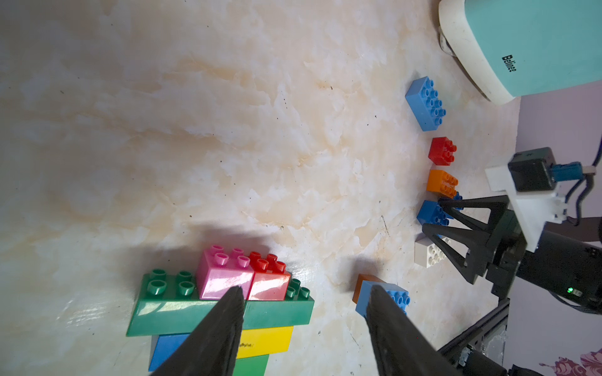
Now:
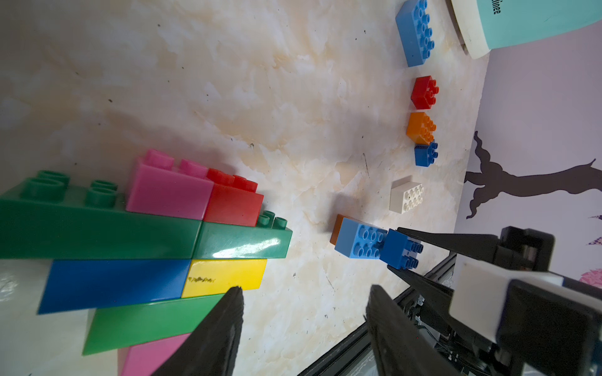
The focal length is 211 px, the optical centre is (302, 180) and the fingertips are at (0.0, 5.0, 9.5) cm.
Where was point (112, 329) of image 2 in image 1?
out of view
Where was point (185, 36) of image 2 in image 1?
[237, 163]
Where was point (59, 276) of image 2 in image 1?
[161, 346]
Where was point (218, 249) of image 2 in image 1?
[256, 321]
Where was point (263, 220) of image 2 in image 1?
[290, 293]
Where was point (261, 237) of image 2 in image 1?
[288, 308]
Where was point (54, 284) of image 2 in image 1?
[158, 352]
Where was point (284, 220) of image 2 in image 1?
[307, 291]
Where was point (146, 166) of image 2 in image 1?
[212, 267]
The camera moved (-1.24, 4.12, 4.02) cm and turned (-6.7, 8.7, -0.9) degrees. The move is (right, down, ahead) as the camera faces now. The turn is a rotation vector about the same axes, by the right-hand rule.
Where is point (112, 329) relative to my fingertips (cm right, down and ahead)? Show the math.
In image 1: out of view, so can't triangulate
Depth by eye ~ 8.9 cm
Right of the camera ~ -8.1 cm
Down from the camera ~ 5.9 cm
From the fingertips = (right, down, depth) - fingertips = (-8.1, 5.9, 8.9) - (0.0, 5.0, 9.5) = (-8.1, 0.9, -0.6) cm
Would closing now pinch that exact spot? no
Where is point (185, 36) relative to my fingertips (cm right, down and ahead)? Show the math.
In image 1: (237, 163)
Lens distortion: small, but non-square pixels can throw off triangulation
Depth by eye ~ 11.5 cm
Right of the camera ~ -6.4 cm
Down from the camera ~ -7.4 cm
From the fingertips = (right, down, depth) - fingertips = (-6.4, -7.4, 11.5) - (0.0, 5.0, 9.5) = (-6.4, -12.4, 2.0) cm
Would closing now pinch that exact spot? no
